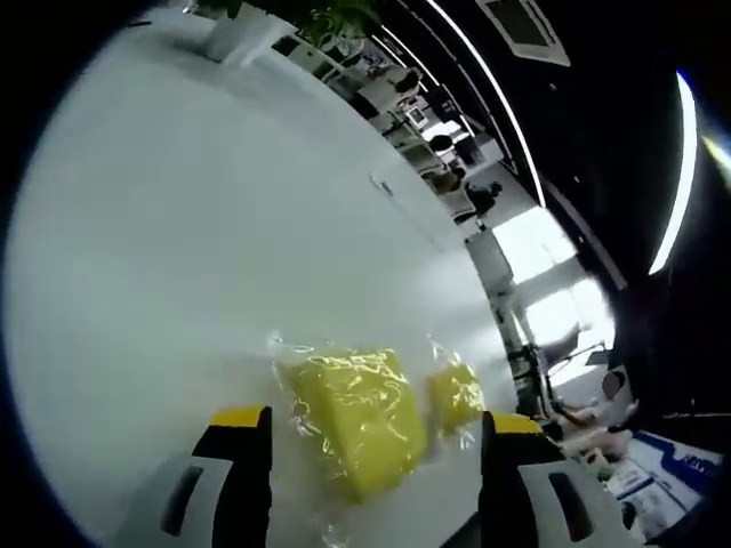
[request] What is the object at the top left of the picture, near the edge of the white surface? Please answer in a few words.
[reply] A potted green plant
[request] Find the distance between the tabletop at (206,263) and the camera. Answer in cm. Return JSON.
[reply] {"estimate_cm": 12.1}
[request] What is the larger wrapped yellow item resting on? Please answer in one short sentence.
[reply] The larger wrapped yellow item is resting on a white tabletop.
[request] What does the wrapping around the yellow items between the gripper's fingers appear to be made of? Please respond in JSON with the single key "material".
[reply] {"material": "clear plastic"}
